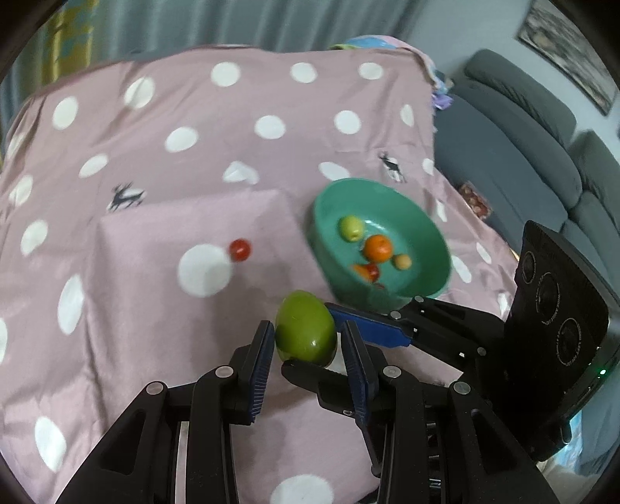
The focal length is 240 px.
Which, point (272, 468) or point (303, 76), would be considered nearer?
point (272, 468)

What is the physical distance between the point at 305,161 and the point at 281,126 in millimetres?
120

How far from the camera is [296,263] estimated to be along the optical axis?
28.6 centimetres

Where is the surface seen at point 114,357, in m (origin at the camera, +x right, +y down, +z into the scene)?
(-0.203, 0.097, 0.176)

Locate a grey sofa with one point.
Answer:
[522, 128]

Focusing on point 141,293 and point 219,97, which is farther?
point 219,97

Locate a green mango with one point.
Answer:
(305, 330)

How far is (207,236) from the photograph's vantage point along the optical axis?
29.3 cm

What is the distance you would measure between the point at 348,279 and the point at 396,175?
42.9cm

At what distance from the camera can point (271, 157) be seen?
43.5 centimetres

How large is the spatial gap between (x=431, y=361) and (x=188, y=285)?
1.082ft

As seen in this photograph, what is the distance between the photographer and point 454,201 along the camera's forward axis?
2.004 ft

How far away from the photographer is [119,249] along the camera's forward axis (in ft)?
0.770

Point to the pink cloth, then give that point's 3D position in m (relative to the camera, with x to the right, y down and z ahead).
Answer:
(154, 155), at (-0.296, -0.212, 0.357)

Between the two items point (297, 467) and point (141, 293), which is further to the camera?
point (141, 293)

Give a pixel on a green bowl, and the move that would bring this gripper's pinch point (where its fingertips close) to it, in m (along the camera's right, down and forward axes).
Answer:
(426, 232), offset (0.188, -0.087, 0.213)

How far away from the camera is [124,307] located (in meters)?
0.211

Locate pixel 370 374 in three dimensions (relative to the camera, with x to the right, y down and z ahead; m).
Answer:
(0.022, 0.039, 0.076)

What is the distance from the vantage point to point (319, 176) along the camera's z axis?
444 millimetres

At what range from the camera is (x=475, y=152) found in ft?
1.911

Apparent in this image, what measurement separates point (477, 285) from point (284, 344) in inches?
19.61
